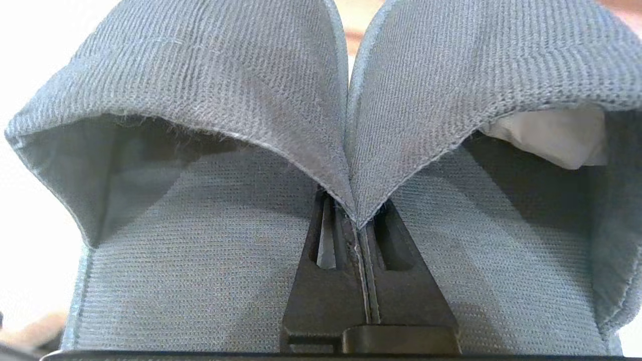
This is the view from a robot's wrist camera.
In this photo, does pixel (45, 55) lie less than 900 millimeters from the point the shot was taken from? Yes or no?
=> yes
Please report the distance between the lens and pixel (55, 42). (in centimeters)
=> 53.5 centimeters
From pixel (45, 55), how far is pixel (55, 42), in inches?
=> 1.1 inches
